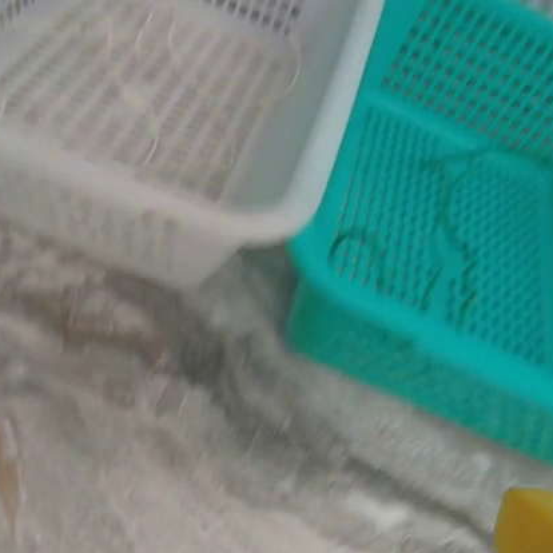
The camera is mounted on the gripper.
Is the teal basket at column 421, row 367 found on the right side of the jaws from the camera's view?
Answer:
Yes
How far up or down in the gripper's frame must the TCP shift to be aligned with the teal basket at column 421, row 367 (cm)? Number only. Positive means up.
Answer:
-5.5
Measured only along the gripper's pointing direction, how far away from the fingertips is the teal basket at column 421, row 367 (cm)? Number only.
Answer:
14.6
